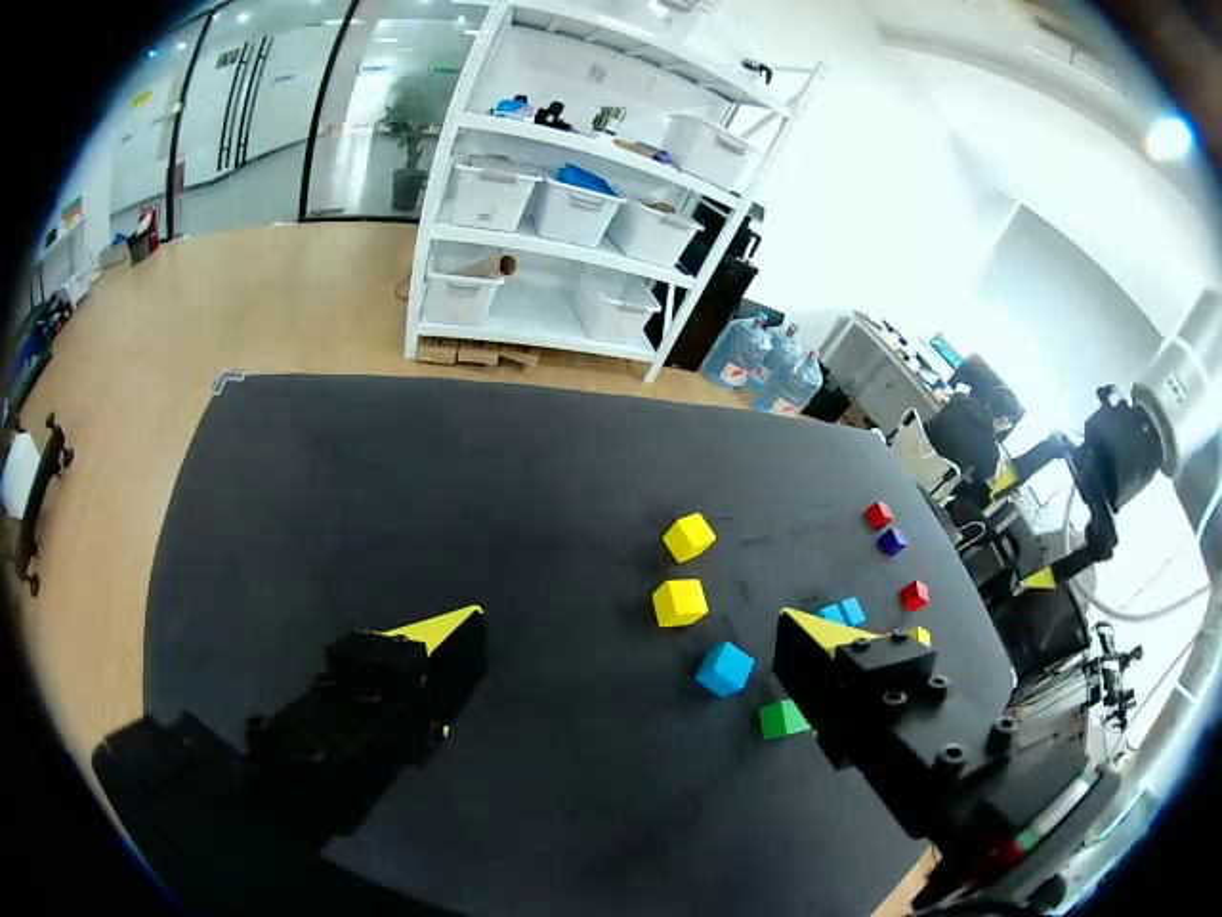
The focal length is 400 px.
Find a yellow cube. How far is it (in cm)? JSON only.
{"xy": [680, 606], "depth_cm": 29.1}
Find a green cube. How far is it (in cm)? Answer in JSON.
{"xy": [783, 721], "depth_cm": 25.1}
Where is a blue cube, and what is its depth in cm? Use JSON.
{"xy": [722, 673], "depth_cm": 26.4}
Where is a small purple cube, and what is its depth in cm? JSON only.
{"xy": [892, 543], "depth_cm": 49.7}
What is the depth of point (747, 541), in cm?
40.9
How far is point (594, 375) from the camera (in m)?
1.762
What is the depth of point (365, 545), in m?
0.245
